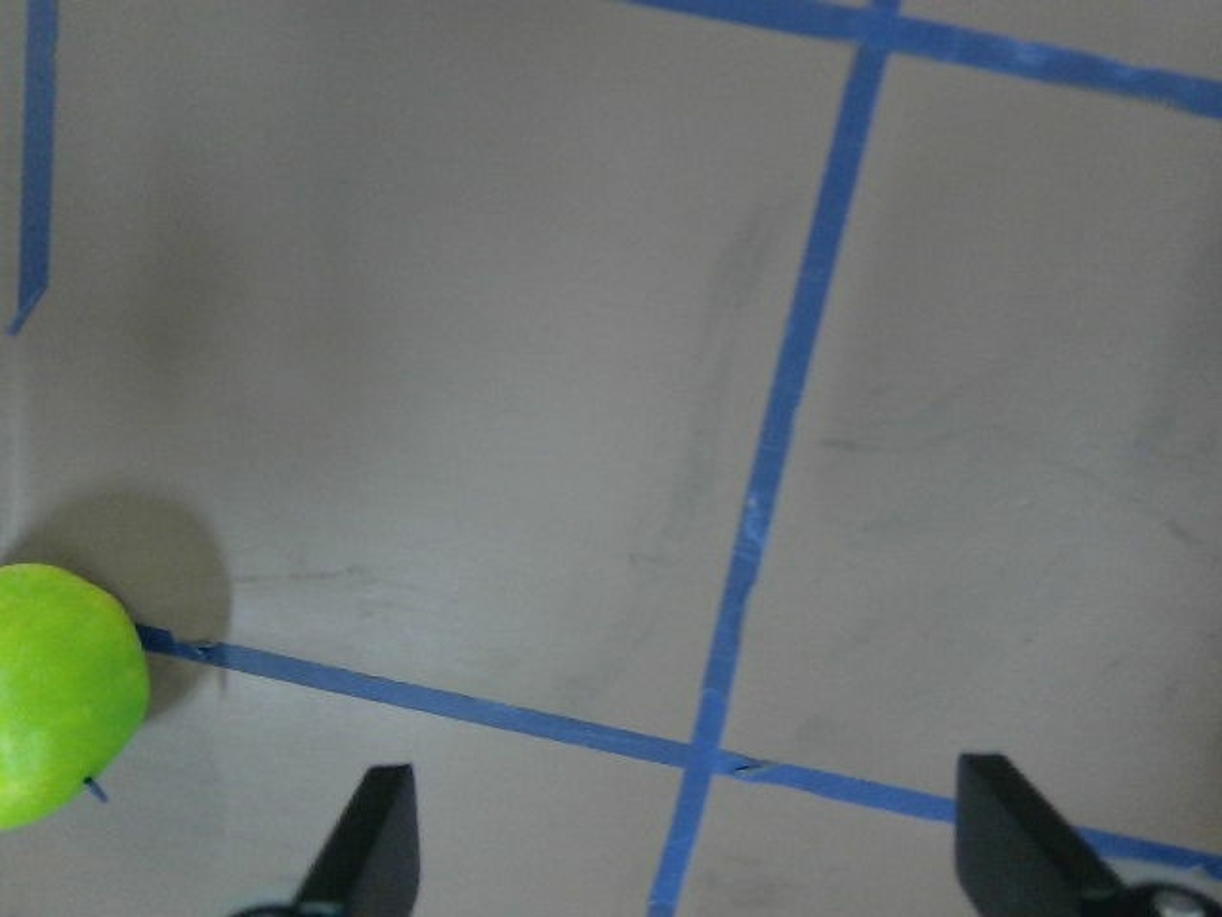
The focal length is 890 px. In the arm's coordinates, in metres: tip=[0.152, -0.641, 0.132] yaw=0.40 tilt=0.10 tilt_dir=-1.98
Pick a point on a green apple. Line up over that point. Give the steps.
Green apple: pixel (73, 669)
Where the gripper would land: (682, 561)
Error right in the image ≈ -0.188 m
Error up in the image ≈ -0.025 m
Image right, in the arm's axes = (cos(yaw), sin(yaw)) = (cos(0.40), sin(0.40)) = (0.921, 0.389)
Image up, in the arm's axes = (-sin(yaw), cos(yaw)) = (-0.389, 0.921)
Move = error right × image right + error up × image up = -0.188 × (0.921, 0.389) + (-0.025) × (-0.389, 0.921) = (-0.163, -0.096) m
Goal = tip + move = (0.152, -0.641) + (-0.163, -0.096) = (-0.011, -0.737) m
Length of the move = √((-0.163)² + (-0.096)²) = 0.189 m
Lined up before moving (within 0.02 m)? 0.189 ≥ 0.02, so no
